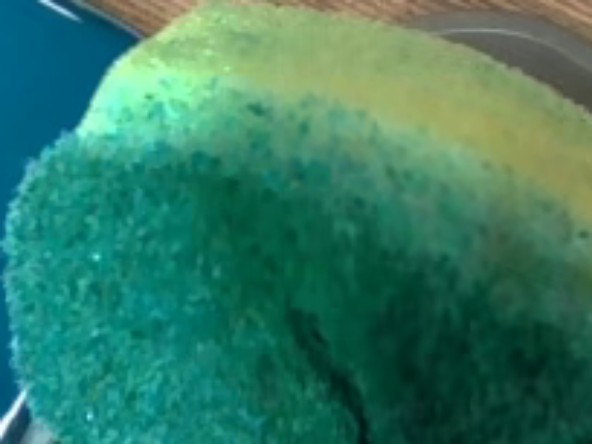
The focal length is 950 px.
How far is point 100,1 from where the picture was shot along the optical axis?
0.209 m

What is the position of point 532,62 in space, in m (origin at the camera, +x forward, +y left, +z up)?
(0.207, -0.053, 0.036)

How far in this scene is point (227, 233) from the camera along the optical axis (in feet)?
0.236

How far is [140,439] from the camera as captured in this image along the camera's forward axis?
0.078m

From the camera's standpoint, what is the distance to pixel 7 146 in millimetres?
214

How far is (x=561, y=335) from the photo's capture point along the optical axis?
0.070 m

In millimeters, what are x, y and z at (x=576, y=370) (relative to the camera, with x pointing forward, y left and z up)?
(70, -21, -11)

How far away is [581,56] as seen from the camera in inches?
8.11

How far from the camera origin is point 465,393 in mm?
72

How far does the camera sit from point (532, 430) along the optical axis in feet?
0.234

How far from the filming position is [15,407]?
0.763ft
